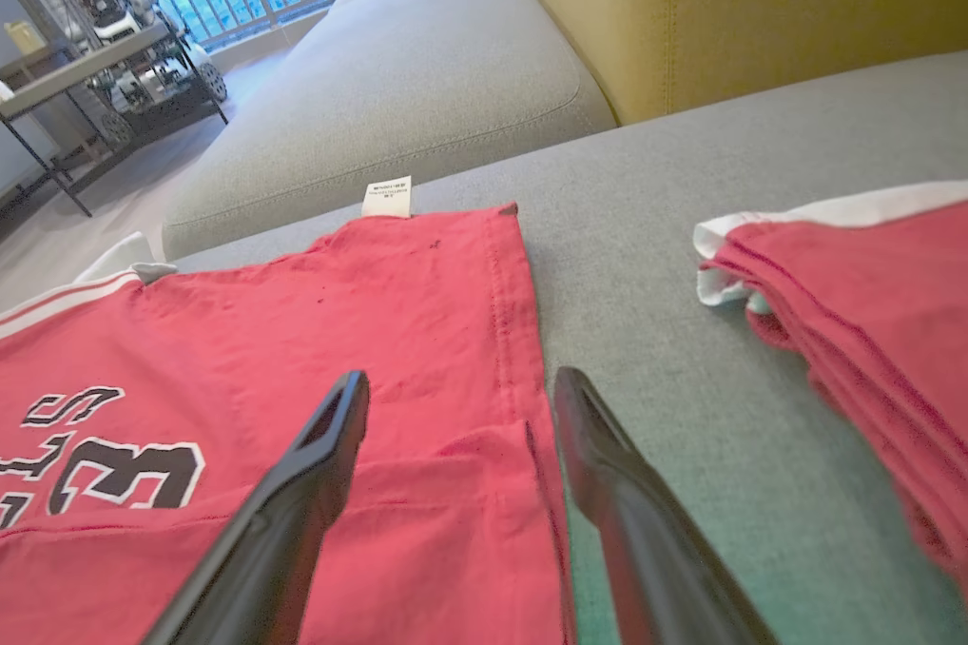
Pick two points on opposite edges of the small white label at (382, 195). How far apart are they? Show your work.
Real size ≈ 2.6 cm
Opposite edges: (365, 195), (411, 197)
Size in the image = √((411 - 365)² + (197 - 195)²) = 46 px
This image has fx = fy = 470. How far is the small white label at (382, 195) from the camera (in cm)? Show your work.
Distance = focal length · real size / size in the image = 470 · 2.6 / 46 = 26.6 cm
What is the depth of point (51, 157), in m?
2.283
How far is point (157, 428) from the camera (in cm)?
20.6
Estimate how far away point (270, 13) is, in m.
3.204
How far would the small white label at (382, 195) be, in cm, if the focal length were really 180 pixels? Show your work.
Distance = focal length · real size / size in the image = 180 · 2.6 / 46 = 10.2 cm
